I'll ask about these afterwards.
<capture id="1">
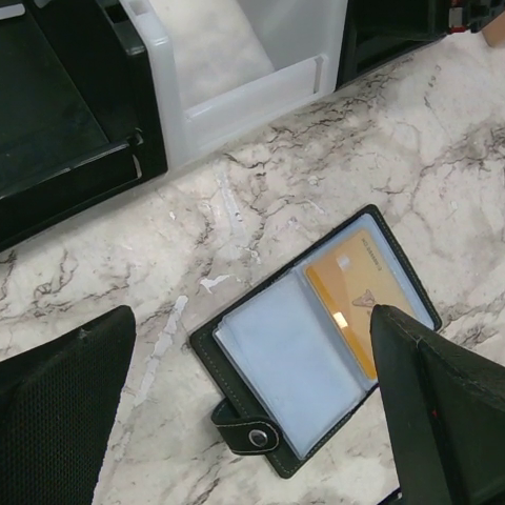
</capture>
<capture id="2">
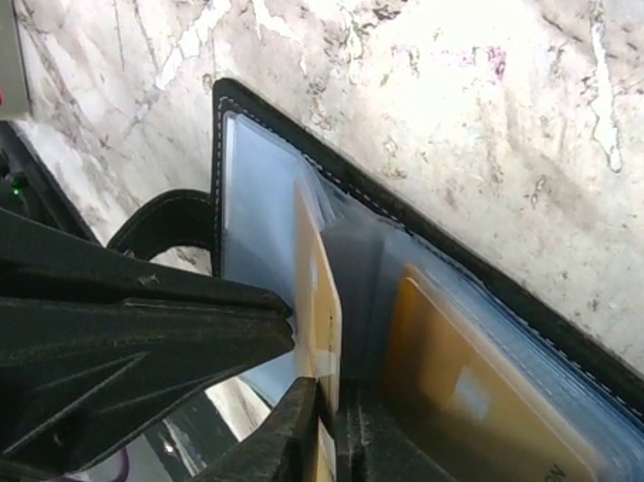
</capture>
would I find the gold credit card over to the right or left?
Right
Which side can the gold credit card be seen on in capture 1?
Right
